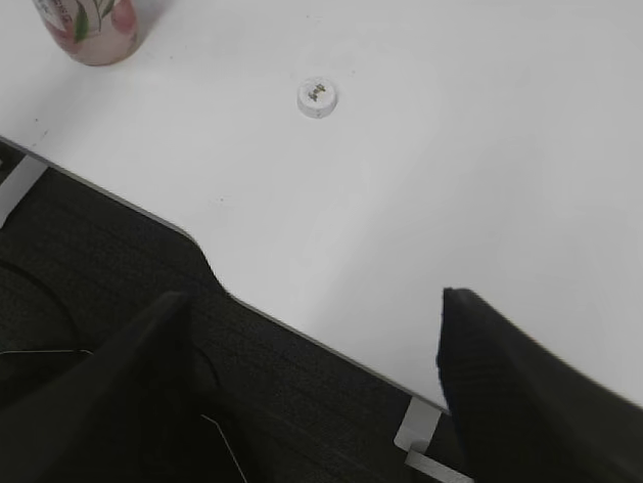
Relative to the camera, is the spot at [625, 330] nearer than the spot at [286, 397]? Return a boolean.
True

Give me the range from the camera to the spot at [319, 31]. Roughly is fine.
406 millimetres

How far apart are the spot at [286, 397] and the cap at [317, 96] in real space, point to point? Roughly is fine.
793 millimetres

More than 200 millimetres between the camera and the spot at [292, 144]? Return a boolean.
True

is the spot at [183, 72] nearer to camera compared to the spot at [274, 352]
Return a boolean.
True

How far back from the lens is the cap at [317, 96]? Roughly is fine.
377 millimetres

